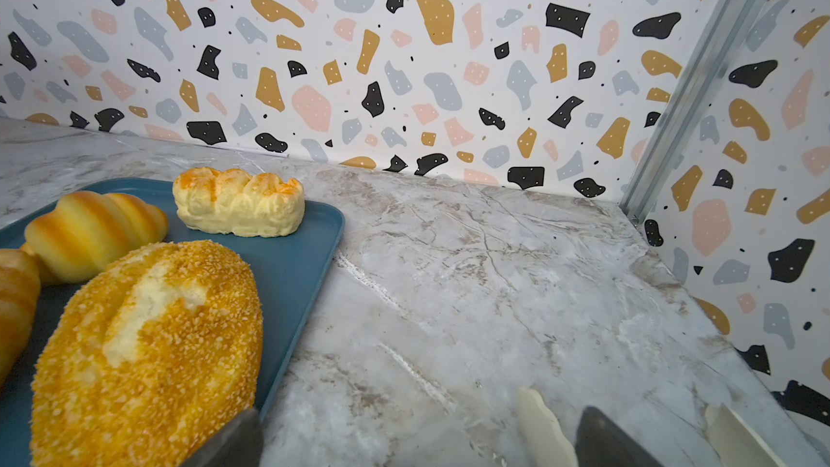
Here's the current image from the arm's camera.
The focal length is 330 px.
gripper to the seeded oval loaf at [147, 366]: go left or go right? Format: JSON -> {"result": "left"}
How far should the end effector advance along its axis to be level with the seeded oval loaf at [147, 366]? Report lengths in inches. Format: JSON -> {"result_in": 1.8}
